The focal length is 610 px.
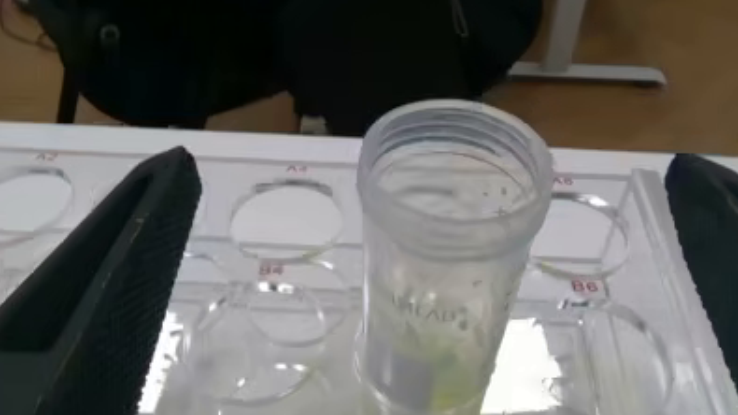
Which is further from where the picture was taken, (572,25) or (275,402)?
(572,25)

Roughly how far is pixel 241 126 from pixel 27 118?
1.728 feet

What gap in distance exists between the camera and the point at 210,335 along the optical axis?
0.208 meters

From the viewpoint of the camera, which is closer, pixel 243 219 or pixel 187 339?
pixel 187 339

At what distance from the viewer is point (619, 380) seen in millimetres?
197

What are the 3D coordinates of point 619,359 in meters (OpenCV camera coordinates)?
(0.085, 0.051, 0.202)

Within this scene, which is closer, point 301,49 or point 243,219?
point 243,219

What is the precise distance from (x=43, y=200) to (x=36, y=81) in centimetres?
158.2

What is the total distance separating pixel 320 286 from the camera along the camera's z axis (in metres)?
0.218

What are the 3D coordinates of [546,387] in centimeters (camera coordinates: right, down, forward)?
(5.7, 5.8, 19.3)

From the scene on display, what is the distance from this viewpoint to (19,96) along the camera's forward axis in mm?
1573

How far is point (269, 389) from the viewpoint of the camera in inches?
7.68

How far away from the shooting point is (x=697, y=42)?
5.664 ft

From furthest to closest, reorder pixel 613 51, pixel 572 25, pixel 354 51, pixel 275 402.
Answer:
pixel 613 51 > pixel 572 25 > pixel 354 51 > pixel 275 402

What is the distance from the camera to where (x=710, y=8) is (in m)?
1.872

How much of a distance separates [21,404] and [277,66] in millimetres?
726

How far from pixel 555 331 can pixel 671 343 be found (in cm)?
4.2

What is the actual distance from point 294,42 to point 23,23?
150.4cm

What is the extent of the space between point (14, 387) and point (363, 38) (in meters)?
0.682

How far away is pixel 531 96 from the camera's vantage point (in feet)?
5.066

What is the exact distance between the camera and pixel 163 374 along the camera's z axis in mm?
199

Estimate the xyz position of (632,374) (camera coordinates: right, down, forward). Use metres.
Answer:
(0.088, 0.056, 0.199)

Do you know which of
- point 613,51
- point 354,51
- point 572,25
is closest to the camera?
point 354,51
